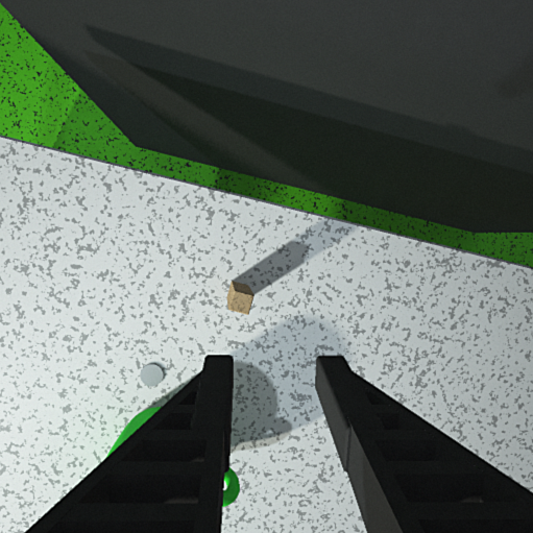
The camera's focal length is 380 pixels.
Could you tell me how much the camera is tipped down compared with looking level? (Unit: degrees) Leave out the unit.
81
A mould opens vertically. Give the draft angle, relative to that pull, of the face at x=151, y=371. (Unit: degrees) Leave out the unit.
90
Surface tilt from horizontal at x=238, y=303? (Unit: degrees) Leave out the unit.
1
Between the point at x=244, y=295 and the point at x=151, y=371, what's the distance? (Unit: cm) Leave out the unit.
11.3
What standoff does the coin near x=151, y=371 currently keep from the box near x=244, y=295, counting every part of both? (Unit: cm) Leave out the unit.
7.9
